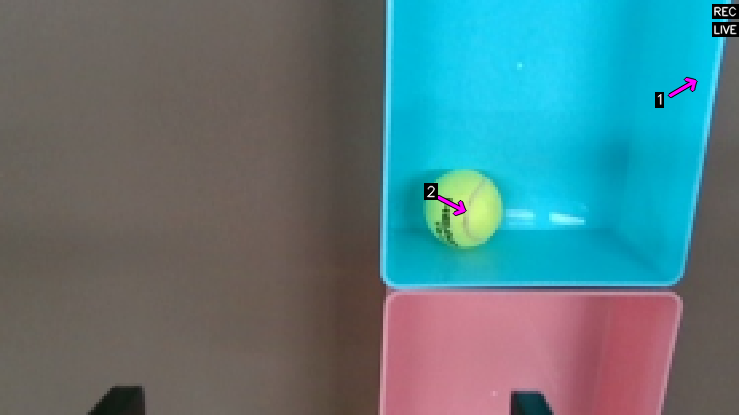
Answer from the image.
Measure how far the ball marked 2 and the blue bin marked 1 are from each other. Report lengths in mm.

204

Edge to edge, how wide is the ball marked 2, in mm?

68

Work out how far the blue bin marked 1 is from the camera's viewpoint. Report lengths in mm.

466

